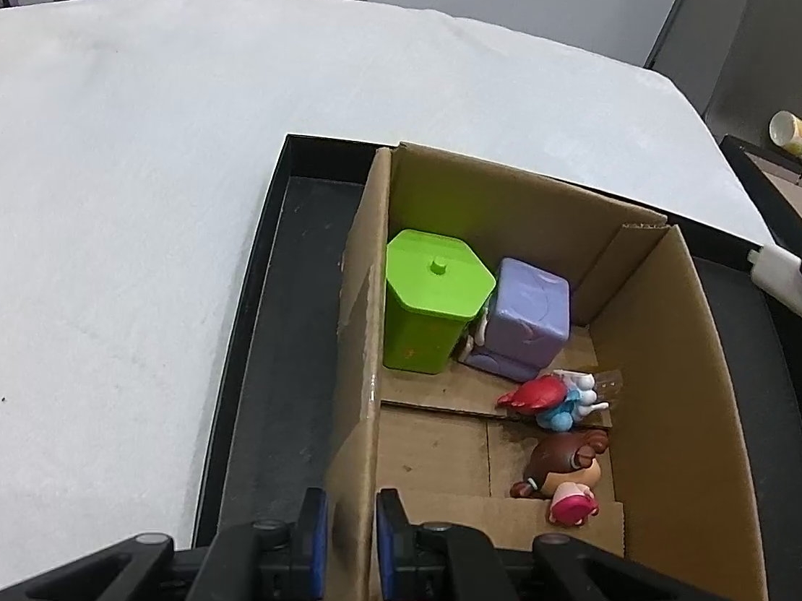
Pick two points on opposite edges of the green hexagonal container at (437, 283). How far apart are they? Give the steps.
Physical span ≈ 6.2 cm
Edges: (436, 373), (442, 235)
Span in the image = √((442 - 436)² + (373 - 235)²) = 138 px
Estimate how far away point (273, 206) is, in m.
0.283
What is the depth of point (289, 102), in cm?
37.7
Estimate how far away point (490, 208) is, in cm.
22.2
